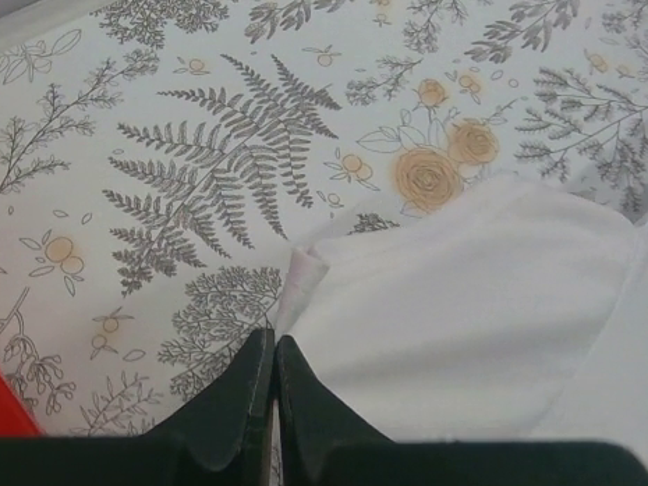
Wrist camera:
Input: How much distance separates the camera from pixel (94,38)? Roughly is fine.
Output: Estimated at 11in.
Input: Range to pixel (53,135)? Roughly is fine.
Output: I'd say 10in.
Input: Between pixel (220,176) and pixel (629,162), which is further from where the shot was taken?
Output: That's pixel (629,162).
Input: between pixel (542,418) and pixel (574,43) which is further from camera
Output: Pixel (574,43) is more distant.
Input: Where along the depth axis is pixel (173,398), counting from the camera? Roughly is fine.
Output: Close to 9in.
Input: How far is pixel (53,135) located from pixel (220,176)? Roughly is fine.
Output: The distance is about 3in.
